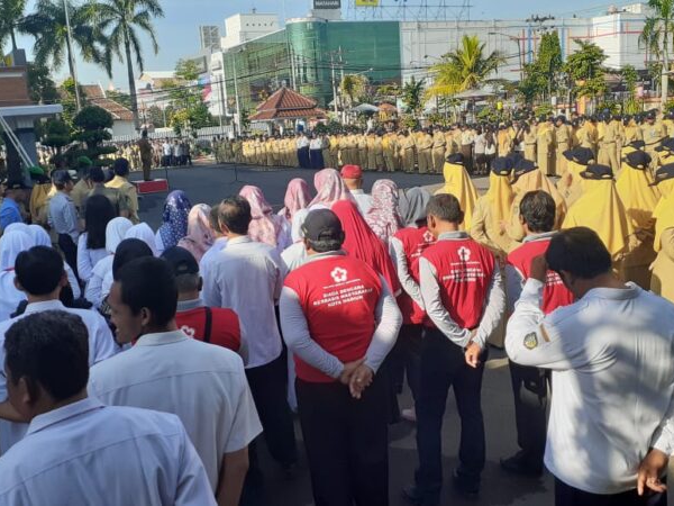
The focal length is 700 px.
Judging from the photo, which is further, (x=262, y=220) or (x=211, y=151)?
(x=211, y=151)

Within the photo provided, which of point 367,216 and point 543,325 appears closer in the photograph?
point 543,325

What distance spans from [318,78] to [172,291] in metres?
79.3

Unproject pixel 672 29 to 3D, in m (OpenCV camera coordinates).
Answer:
(12.73, -8.48, 27.17)

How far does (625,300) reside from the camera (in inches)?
102

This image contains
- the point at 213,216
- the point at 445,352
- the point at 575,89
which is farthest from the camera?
the point at 575,89

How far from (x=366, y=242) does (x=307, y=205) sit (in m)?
1.60

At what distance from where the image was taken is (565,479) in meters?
2.75

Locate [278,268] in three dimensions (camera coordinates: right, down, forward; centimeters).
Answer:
(-37, 9, 433)

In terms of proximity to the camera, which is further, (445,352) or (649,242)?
(649,242)

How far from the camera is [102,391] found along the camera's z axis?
2.25 m

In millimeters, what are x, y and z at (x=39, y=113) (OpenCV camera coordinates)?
(-8391, -3953, 19291)

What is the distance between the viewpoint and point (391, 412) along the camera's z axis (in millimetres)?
5116

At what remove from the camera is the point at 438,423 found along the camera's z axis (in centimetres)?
396

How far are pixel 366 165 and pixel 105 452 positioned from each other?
83.1ft

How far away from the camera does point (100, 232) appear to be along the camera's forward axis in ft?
18.8

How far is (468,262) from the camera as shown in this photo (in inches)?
156

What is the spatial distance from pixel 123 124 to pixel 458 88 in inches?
1372

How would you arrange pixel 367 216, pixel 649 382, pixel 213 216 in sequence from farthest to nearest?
pixel 367 216
pixel 213 216
pixel 649 382

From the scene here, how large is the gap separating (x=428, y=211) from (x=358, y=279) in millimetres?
1040

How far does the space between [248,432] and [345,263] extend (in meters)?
1.09

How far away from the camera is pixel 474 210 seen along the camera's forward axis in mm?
6892

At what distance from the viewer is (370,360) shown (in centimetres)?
336
